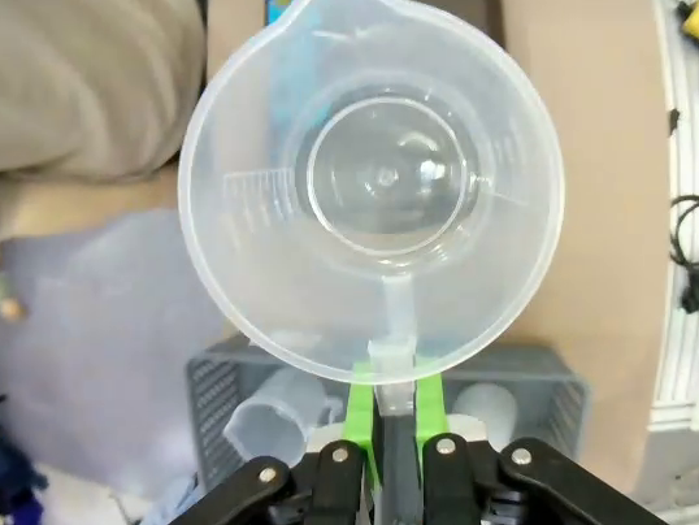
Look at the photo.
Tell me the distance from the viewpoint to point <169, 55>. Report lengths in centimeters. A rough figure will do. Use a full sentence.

The estimated depth of point <169, 55> from the camera is 59cm.

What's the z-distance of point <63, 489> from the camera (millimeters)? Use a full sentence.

Point <63, 489> sits 2069mm from the camera.

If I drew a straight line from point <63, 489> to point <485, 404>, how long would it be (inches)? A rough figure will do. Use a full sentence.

The 3D distance between point <63, 489> and point <485, 404> comes to 101in.

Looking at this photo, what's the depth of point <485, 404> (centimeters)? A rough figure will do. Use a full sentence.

Along the camera's viewing axis, point <485, 404> is 53cm out.

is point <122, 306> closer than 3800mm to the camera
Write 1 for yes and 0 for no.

1

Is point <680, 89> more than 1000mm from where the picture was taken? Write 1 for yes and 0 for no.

0

